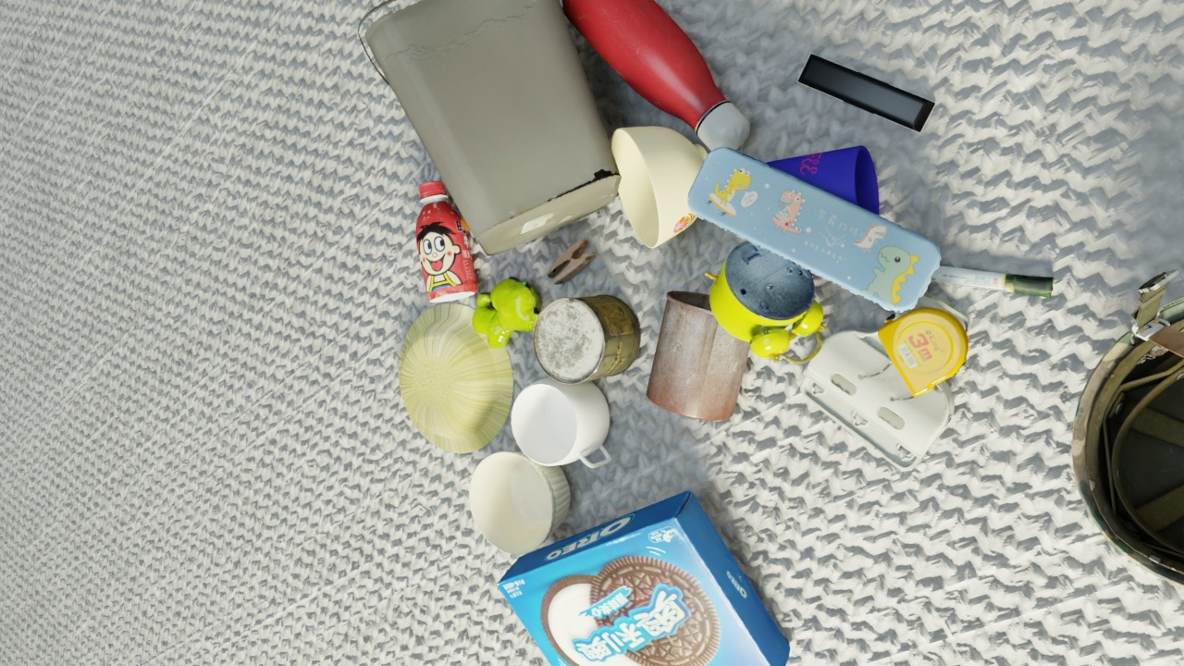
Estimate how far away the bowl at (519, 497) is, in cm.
95.7
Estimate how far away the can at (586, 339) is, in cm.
89.1
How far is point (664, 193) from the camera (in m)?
0.784
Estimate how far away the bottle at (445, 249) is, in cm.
99.7
